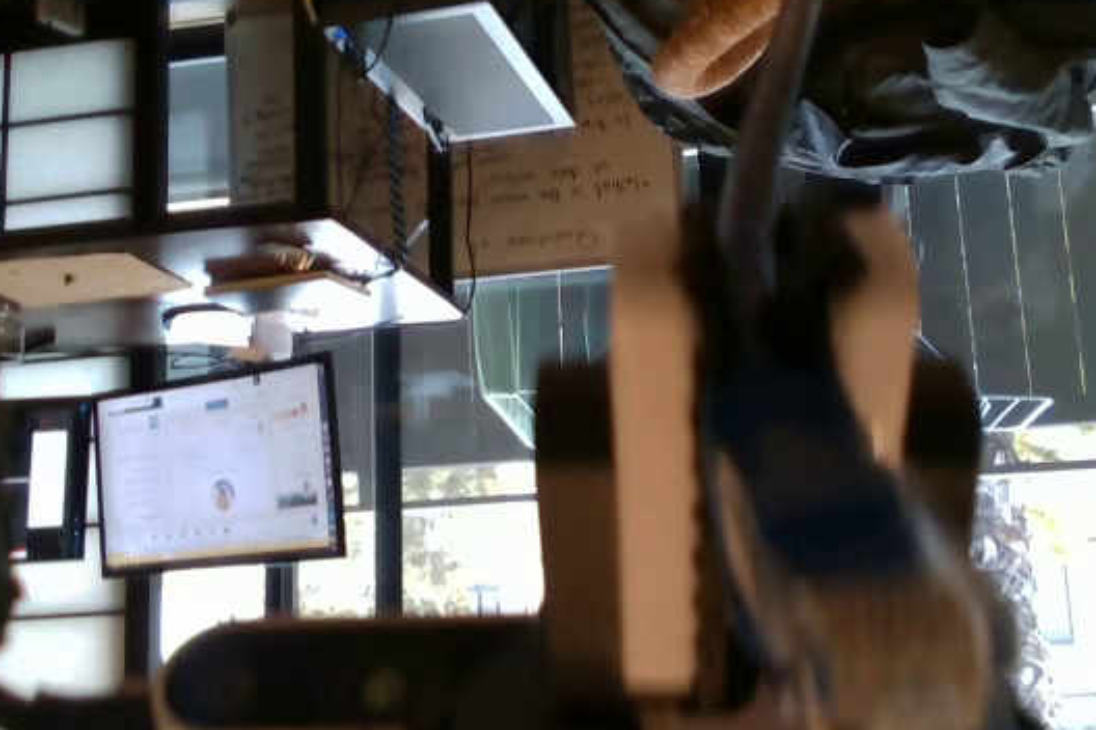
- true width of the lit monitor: 1.2 feet
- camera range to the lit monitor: 6.3 feet
